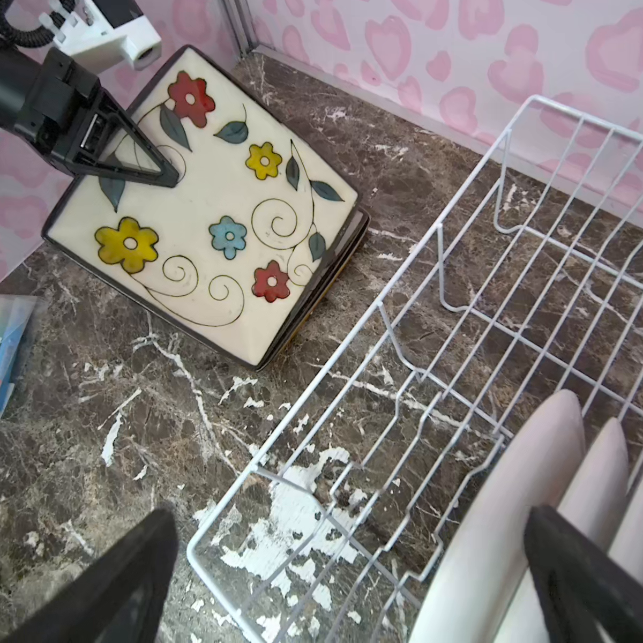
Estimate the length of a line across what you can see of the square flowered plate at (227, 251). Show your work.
True size ~ 21.4 cm
Edge pixels: (145, 307), (283, 125)
Apparent size = sqrt((283 - 145)**2 + (307 - 125)**2) = 228 px
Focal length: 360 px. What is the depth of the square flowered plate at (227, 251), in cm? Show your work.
Distance = focal length * true size / apparent size = 360 * 21.4 / 228 = 33.8 cm
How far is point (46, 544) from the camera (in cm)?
34.7
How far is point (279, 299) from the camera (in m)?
0.37
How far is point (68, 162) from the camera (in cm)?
28.3
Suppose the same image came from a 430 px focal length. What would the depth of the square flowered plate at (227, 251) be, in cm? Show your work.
Distance = focal length * true size / apparent size = 430 * 21.4 / 228 = 40.4 cm
